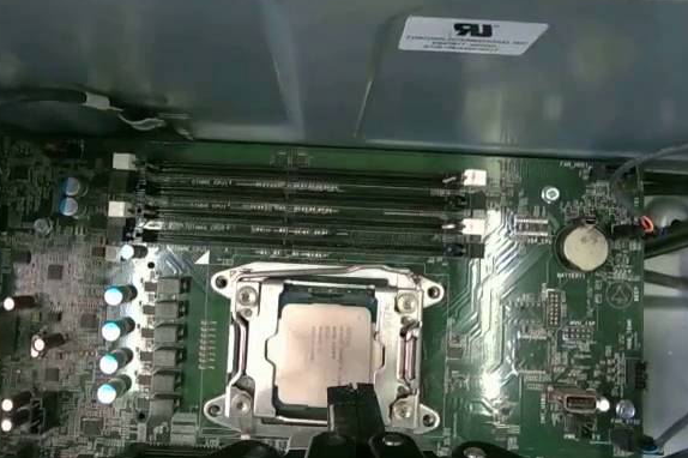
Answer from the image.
How far into the scene is the cpu @ (321, 342), counting from the camera? No need to be exact.
About 202 mm.
Judging by the image, how wide do you think the round coin battery @ (581, 245) is? No need to be exact.
About 23 mm.
Please determine how far apart the socket @ (242, 342) and the round coin battery @ (581, 245) are. No need to be exact.
About 154 mm.
How far is the round coin battery @ (581, 245) from me, looking through this camera? No need to be exact.
About 208 mm.
Which sits further from the lens, the socket @ (242, 342) or the white label @ (472, 34)?
The socket.
